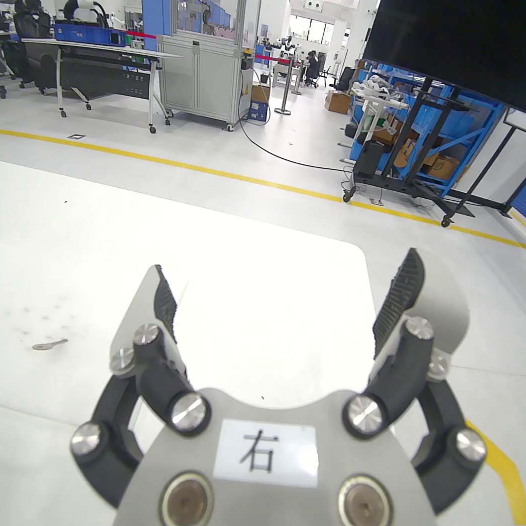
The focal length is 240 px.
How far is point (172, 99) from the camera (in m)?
2.83
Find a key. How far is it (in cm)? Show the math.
Location: (50, 344)
Edge pixels: (32, 349), (67, 342)
Size in the image = √((67 − 32)² + (349 − 342)²) = 36 px
True size ≈ 3.7 cm
Distance = focal length × true size / size in the image = 240 × 3.7 / 36 = 24.7 cm
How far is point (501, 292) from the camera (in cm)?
159.8
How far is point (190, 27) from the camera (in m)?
2.65
